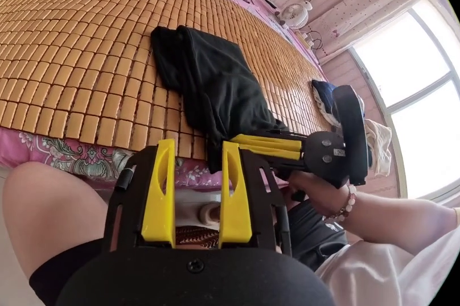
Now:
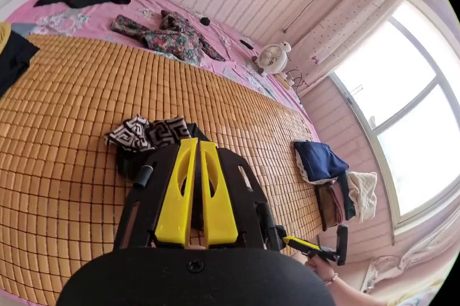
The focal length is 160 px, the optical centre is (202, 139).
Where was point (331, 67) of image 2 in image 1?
[351, 41]
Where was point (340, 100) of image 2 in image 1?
[358, 73]
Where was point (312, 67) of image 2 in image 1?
[333, 39]
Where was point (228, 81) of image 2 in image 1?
[252, 15]
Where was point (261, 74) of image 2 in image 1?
[282, 25]
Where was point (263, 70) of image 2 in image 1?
[285, 23]
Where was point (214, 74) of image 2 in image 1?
[239, 6]
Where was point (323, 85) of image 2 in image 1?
[342, 57]
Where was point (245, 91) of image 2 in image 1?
[267, 28]
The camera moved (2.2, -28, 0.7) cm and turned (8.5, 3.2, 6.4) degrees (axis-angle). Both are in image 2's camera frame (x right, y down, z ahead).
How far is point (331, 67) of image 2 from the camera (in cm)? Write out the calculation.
Match in image 1: (351, 41)
Lens distortion: too large to triangulate
Depth by eye ~ 132.6 cm
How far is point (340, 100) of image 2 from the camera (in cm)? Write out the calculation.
Match in image 1: (358, 73)
Lens distortion: too large to triangulate
Depth by eye ~ 132.5 cm
